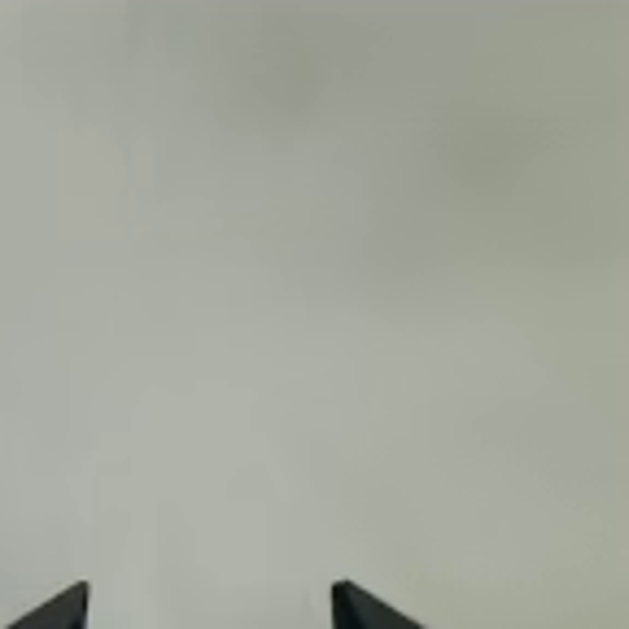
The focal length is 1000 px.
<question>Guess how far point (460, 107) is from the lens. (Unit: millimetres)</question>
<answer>257</answer>
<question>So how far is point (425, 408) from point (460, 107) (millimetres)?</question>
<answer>78</answer>
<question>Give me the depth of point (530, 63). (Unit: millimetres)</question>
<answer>246</answer>
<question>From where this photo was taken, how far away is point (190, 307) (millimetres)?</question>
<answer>321</answer>
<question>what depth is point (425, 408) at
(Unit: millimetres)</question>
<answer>274</answer>
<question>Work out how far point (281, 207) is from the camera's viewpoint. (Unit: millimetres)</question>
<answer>294</answer>
